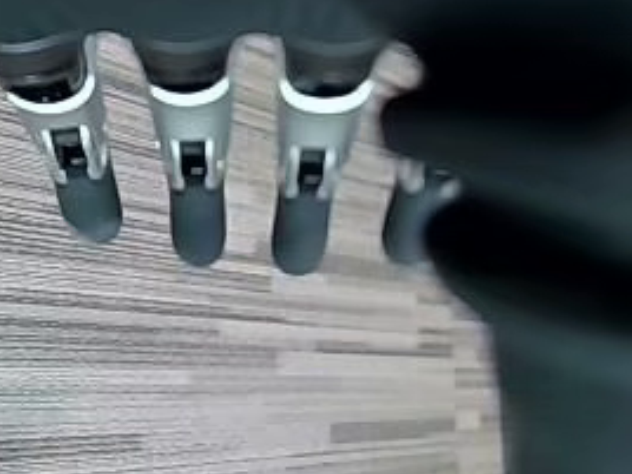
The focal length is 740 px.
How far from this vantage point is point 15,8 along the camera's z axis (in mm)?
88

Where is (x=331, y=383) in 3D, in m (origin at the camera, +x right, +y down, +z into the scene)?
(0.020, 0.191, 0.939)

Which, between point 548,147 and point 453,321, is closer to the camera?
point 548,147

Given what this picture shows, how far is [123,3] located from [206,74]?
0.163ft

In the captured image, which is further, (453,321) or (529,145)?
(453,321)

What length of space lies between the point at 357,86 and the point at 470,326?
112.6 centimetres

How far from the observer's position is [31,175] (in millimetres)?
703

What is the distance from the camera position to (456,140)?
6.3cm

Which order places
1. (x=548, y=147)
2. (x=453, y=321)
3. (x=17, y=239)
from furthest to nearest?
(x=453, y=321), (x=17, y=239), (x=548, y=147)

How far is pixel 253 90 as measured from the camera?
930 mm

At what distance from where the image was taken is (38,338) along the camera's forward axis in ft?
2.215

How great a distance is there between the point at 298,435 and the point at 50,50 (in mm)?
826

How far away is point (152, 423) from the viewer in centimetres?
74.3

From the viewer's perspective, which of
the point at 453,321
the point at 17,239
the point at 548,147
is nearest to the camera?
the point at 548,147

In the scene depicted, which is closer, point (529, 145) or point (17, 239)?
point (529, 145)

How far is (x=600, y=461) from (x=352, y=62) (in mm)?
59

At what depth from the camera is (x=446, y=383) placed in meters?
1.122

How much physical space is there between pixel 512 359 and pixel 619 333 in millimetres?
14

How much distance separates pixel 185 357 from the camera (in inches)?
31.03

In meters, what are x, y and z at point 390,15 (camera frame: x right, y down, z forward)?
(0.006, -0.018, 0.065)

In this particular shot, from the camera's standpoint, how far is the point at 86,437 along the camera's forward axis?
2.258 feet

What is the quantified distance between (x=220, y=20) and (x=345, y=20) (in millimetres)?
14

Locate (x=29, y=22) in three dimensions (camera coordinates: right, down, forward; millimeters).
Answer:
(-33, -24, 90)
